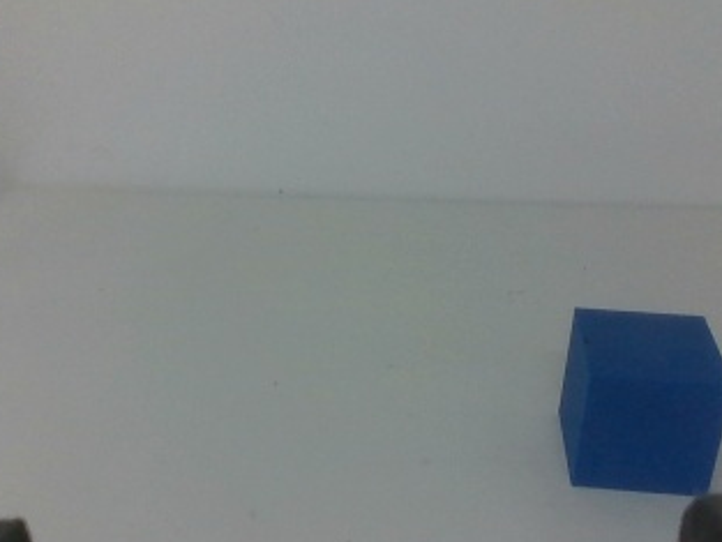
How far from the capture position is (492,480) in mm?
397

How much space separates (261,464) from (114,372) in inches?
3.70

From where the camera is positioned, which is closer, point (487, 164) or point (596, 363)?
point (596, 363)

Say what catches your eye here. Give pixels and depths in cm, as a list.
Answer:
- blue cube [647,402]: 36.8 cm

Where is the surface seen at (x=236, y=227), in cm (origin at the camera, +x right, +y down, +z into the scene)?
(-7.1, -2.5, 59.3)

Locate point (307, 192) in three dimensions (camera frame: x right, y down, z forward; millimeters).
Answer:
(-32, -47, 628)

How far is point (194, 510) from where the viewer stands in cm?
37.6

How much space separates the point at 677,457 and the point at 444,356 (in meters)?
0.13

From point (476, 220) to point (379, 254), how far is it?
0.07 m

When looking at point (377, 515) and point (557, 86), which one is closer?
point (377, 515)

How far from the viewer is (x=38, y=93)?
600mm

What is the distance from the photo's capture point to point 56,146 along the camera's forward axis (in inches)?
24.21

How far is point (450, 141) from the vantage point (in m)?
0.61

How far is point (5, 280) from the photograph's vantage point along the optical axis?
530 mm

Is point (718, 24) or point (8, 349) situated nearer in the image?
point (8, 349)

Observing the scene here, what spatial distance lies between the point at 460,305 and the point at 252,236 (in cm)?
13.3

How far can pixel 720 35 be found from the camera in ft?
1.94

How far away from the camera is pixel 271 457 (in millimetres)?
405
